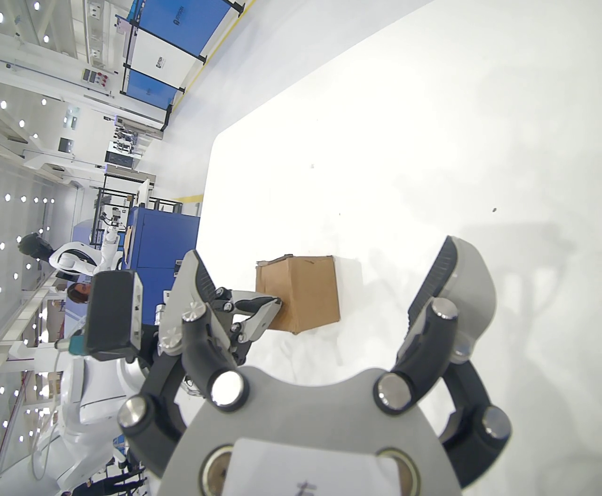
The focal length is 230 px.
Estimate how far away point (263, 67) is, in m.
2.190
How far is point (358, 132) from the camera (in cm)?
30.7
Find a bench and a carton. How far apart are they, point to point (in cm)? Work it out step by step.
Bench: pixel (400, 141), depth ≈ 26.2 cm
Carton: pixel (301, 293), depth ≈ 26.5 cm
Difference across the image ≈ 21.2 cm
Depth difference = 26.5 − 26.2 = 0.3 cm
Straight-line distance = √(difference across the image² + depth difference²) = √(21.2² + 0.3²) = 21.2 cm
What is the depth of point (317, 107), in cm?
37.8
